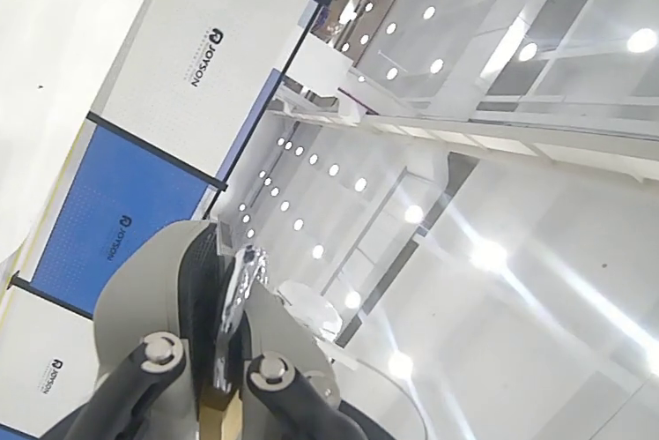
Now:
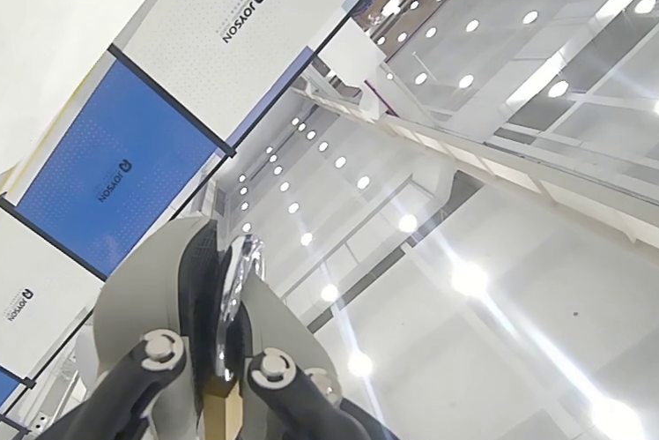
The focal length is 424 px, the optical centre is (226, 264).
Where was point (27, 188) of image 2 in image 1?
[38, 262]
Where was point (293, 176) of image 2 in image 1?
[291, 194]
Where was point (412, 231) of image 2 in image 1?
[420, 221]
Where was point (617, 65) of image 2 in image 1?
[579, 15]
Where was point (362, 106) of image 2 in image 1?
[341, 112]
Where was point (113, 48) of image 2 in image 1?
[91, 115]
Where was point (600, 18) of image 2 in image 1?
out of view
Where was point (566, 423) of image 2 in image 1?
[624, 378]
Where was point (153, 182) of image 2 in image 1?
[156, 231]
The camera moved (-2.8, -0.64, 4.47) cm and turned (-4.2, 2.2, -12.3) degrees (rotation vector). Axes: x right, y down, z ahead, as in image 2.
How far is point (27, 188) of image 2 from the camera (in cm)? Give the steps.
Match in image 1: (38, 262)
Lens distortion: small
Without the rotation = (38, 262) rotated by (4.2, -2.2, 12.3) degrees = (25, 188)
Parallax in x = 25 − 27 = -2 px, too small to triangulate
Depth ≈ 332.8 cm
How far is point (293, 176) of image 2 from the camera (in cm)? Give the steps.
Match in image 1: (291, 194)
Lens distortion: small
Without the rotation = (291, 194) rotated by (4.2, -2.2, 12.3) degrees = (292, 176)
Parallax in x = 292 − 293 = -1 px, too small to triangulate
Depth ≈ 1213.9 cm
